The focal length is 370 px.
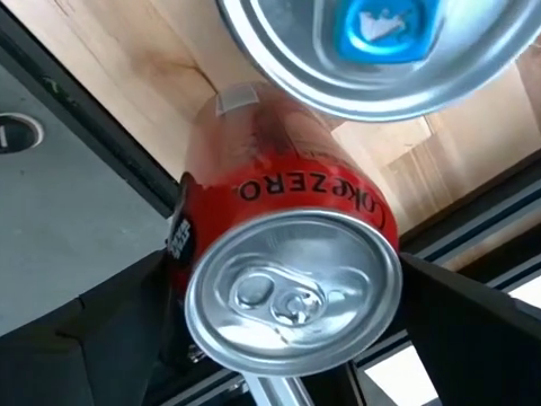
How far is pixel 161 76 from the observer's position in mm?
177

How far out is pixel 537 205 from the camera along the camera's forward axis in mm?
218

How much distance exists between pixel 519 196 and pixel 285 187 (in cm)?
19.4

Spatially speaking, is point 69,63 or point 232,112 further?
point 69,63

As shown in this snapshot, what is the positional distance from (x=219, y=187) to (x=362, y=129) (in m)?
0.14

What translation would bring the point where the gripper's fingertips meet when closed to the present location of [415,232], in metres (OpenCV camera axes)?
(0.086, 0.000, 0.127)

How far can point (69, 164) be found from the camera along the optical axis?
764 millimetres

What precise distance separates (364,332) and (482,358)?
2.8 centimetres

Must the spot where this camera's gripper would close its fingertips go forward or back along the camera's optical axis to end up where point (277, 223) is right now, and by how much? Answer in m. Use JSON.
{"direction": "back", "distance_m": 0.030}

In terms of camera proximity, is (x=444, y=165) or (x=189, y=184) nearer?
(x=189, y=184)

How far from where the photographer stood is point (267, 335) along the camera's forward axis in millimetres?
91

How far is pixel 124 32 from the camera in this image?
16.6cm

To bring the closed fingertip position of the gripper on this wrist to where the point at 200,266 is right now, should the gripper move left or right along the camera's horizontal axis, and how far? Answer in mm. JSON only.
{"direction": "left", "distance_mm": 22}

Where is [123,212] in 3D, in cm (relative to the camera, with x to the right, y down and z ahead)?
(-33.8, 2.2, 82.6)

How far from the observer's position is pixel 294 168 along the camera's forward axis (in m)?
0.09

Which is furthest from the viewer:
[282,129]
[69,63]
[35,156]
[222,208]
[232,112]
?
[35,156]

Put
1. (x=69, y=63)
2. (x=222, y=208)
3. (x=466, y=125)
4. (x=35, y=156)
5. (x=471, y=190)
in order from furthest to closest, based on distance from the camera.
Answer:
1. (x=35, y=156)
2. (x=471, y=190)
3. (x=466, y=125)
4. (x=69, y=63)
5. (x=222, y=208)

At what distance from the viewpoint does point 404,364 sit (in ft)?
0.98

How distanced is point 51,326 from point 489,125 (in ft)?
0.76

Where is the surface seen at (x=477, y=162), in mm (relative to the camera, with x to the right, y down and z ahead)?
(123, -24, 223)

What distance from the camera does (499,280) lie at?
245mm

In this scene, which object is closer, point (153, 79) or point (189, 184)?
point (189, 184)

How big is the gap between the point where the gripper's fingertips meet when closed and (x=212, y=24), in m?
0.12

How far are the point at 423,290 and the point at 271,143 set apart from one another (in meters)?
0.05

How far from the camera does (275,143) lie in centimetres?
9.6

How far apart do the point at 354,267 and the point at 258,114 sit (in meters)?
0.06

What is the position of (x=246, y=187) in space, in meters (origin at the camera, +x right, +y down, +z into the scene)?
(-0.006, -0.003, 0.083)
